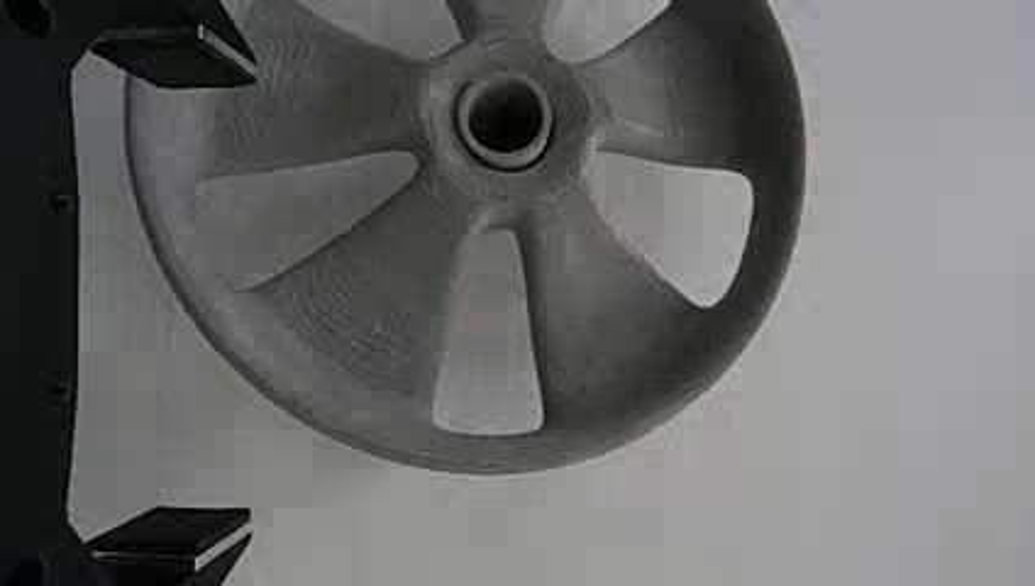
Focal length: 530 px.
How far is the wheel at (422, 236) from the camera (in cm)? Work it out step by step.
Physical span ≈ 26.9 cm
Endpoints: (150, 236), (794, 236)
Span in the image = 794 − 150 = 644 px
Distance from the camera = focal length × physical span / span in the image = 530 × 26.9 / 644 = 22.1 cm
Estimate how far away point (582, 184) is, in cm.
22.2
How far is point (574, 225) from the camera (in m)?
0.23
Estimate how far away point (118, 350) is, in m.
0.31
